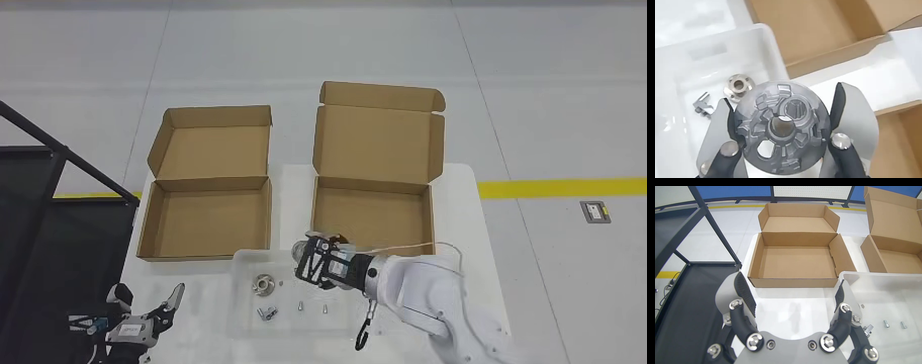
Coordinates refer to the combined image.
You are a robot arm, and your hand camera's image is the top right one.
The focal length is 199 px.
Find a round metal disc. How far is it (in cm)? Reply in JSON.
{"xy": [784, 131], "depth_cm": 10.9}
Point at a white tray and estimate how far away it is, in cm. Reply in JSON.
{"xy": [657, 102], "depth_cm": 33.0}
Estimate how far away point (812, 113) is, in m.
0.110
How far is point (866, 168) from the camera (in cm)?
9.1
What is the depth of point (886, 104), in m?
0.389
